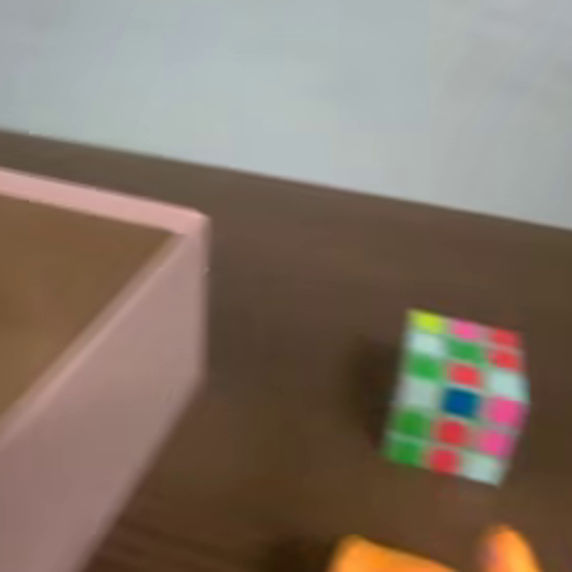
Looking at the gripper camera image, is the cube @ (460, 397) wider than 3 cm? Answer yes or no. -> yes
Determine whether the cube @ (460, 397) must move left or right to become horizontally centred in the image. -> left
